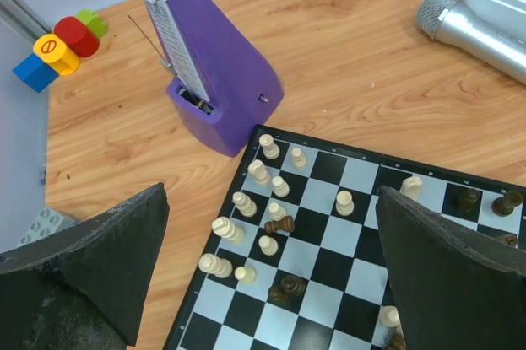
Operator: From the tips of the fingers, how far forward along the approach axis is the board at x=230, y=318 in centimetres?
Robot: 0.9 cm
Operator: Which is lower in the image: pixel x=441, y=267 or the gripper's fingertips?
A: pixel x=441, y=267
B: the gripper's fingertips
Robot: A
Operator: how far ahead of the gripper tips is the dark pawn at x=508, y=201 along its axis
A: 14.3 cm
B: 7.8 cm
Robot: B
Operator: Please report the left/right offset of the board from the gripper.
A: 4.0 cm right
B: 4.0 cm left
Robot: B
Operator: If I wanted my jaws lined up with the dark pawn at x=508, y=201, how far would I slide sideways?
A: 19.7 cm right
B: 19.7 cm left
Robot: A
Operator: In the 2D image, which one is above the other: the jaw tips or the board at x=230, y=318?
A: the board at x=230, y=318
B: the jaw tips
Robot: B
